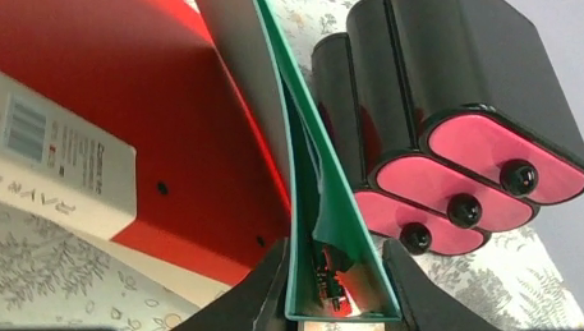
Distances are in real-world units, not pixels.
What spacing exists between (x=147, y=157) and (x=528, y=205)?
348 millimetres

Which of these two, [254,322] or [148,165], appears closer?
[254,322]

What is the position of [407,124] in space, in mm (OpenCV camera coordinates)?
(91, -32, 428)

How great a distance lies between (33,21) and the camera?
0.908 ft

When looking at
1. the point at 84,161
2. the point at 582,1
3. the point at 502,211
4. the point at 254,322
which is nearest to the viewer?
the point at 254,322

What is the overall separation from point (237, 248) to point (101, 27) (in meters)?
0.15

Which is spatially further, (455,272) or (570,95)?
(570,95)

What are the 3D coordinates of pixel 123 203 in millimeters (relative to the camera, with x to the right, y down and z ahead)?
(-78, 18, 266)

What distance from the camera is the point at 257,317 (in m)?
0.09

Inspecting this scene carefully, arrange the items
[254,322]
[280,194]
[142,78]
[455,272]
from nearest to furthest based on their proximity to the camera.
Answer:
1. [254,322]
2. [142,78]
3. [280,194]
4. [455,272]

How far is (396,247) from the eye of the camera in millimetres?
132

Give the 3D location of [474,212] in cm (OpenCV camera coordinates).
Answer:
(15.6, 4.0, 45.3)

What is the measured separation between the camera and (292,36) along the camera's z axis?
616 millimetres

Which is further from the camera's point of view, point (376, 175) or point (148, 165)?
point (376, 175)

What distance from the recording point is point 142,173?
0.29 meters

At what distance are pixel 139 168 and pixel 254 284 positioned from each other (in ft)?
0.64

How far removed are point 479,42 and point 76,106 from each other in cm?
30.5

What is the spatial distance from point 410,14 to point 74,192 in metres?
0.32

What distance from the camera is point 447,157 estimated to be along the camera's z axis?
422 millimetres

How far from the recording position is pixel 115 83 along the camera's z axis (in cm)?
30.5

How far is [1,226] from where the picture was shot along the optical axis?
0.34m

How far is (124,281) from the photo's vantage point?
361 millimetres

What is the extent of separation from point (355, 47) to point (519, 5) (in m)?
0.39
